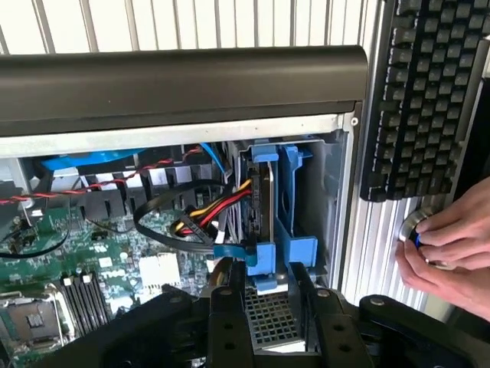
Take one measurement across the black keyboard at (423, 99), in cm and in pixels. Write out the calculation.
True size ≈ 12.2 cm
Endpoints: (374, 89), (471, 110)
Size in the image = sqrt((471 - 374)^2 + (110 - 89)^2) = 99 px
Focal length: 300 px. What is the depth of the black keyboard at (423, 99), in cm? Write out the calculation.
Distance = focal length * true size / size in the image = 300 * 12.2 / 99 = 37.0 cm
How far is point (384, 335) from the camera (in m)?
0.095
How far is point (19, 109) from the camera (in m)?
0.148
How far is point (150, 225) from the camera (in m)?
0.352
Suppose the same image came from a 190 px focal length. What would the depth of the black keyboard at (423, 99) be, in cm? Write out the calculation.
Distance = focal length * true size / size in the image = 190 * 12.2 / 99 = 23.4 cm
